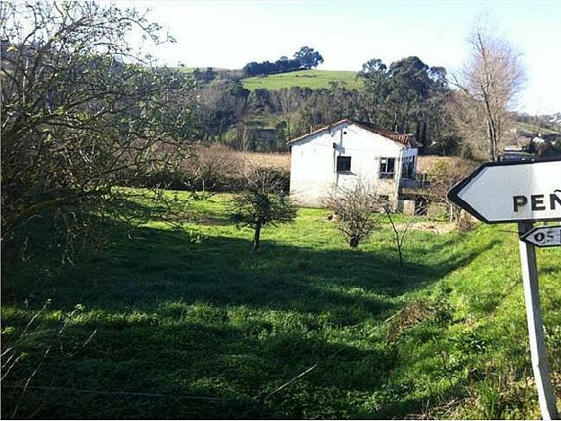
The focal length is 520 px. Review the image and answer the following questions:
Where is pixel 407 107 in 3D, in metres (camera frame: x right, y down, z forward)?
(13.93, -11.28, 56.44)

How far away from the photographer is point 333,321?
30.8 feet

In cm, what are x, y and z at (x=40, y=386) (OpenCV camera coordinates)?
(-280, 206, 604)

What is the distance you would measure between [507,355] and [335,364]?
2402 mm

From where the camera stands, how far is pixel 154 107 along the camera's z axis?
25.3 feet

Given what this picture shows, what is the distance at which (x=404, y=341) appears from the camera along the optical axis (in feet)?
25.7

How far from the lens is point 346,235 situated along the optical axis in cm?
2050

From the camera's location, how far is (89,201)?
709cm

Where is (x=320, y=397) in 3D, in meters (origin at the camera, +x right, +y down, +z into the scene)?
(0.48, 2.20, 6.08)

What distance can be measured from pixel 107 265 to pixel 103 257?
93 cm

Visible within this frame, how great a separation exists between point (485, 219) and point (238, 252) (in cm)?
1411

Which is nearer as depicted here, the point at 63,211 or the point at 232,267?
the point at 63,211

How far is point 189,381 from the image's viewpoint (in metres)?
6.39

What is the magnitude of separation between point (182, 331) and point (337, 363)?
2.65 meters

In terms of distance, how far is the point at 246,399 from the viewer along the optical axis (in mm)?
5910

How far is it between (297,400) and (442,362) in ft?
6.01

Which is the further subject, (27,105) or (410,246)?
(410,246)

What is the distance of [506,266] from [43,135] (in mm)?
8768

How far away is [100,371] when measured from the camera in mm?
6652

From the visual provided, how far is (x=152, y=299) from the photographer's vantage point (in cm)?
1027

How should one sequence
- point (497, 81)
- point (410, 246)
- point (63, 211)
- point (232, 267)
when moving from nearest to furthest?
point (63, 211)
point (232, 267)
point (410, 246)
point (497, 81)

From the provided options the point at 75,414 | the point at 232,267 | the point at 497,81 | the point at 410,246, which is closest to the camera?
the point at 75,414

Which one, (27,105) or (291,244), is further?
(291,244)
